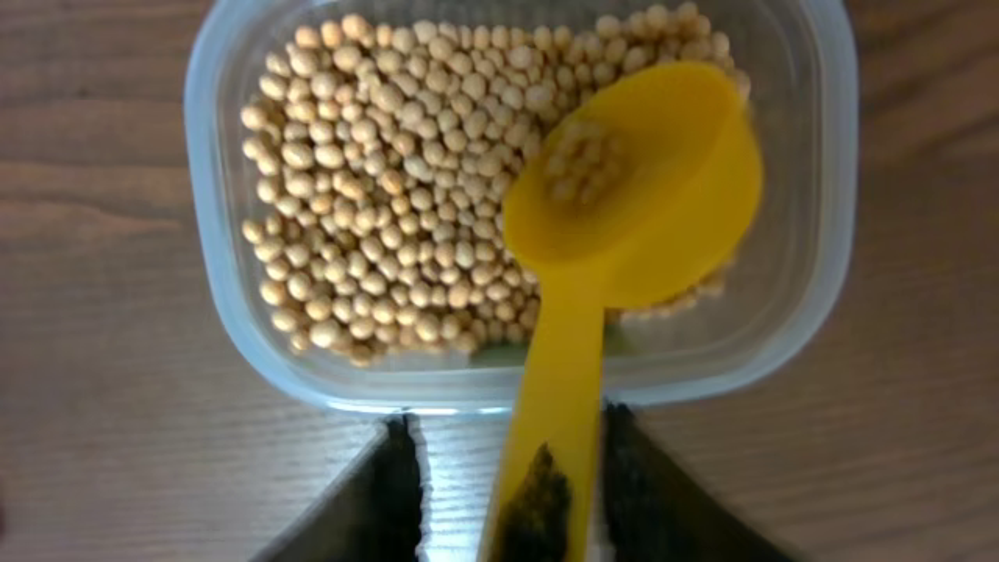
gripper advance to level with the container seen at x=695, y=353 - 4.2 cm
gripper advance to level with the bright yellow scoop seen at x=622, y=250 - 4.0 cm
Up/down (gripper camera) from the gripper's centerline to the bright yellow scoop seen at x=622, y=250 - up
the bright yellow scoop seen at x=622, y=250 horizontal offset from tool tip - right by 3.0 cm
